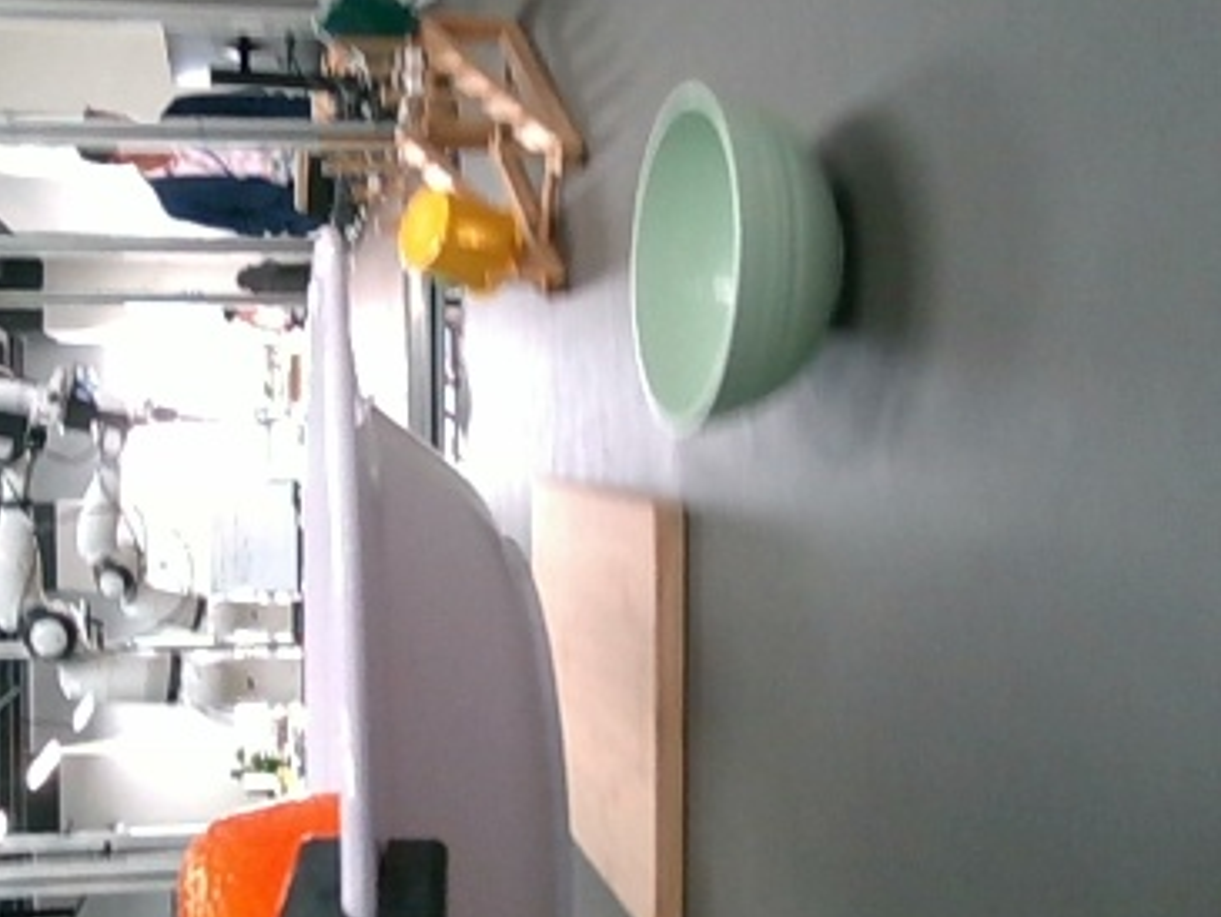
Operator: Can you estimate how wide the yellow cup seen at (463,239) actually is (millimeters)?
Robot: Approximately 62mm
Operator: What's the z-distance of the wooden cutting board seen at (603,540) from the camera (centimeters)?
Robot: Approximately 80cm
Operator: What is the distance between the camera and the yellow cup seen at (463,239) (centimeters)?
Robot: Approximately 96cm
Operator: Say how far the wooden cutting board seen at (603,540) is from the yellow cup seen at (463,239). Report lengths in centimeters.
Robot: Approximately 28cm
